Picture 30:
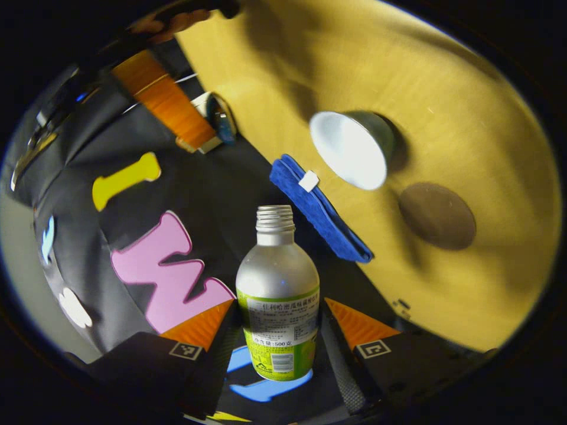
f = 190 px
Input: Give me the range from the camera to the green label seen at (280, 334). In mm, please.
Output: 102 millimeters.
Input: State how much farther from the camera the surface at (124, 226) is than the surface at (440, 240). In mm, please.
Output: 268 millimeters.
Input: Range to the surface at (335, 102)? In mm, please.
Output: 176 millimeters.
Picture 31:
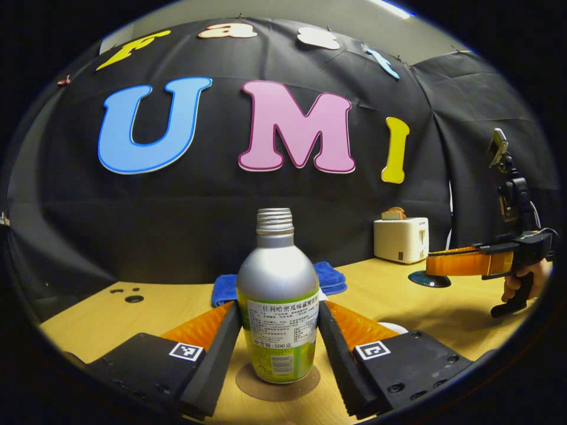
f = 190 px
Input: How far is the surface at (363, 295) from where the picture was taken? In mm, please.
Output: 354 millimeters.
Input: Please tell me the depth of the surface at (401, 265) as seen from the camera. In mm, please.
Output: 531 millimeters.
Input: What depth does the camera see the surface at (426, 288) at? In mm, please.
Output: 315 millimeters.
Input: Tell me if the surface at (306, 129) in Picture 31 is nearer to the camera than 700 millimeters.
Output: Yes.
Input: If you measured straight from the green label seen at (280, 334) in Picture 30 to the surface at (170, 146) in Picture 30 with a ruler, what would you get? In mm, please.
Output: 664 millimeters.
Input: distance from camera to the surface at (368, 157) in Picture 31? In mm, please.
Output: 598 millimeters.
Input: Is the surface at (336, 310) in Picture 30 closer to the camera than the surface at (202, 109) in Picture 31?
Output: Yes.
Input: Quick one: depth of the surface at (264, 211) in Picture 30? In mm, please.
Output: 121 millimeters.
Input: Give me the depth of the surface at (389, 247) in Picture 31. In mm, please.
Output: 598 millimeters.
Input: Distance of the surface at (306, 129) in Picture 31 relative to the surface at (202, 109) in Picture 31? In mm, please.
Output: 314 millimeters.
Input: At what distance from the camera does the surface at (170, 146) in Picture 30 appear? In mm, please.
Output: 521 millimeters.
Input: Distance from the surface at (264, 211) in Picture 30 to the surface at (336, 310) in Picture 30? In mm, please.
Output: 91 millimeters.
